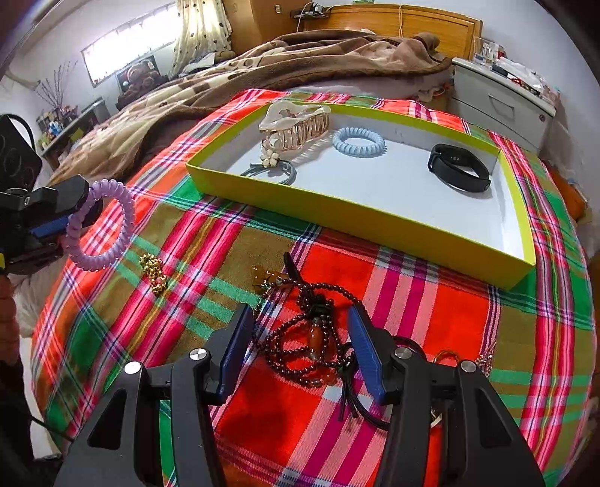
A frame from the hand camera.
[request] Which of the two, point 412,275 or point 457,147, is further from the camera?
[reply] Point 457,147.
[request] What's the depth to point 387,268?
[reply] ~13.5 cm.
[request] So which is further, the plaid cloth near 431,311 or point 487,177?
[reply] Point 487,177.
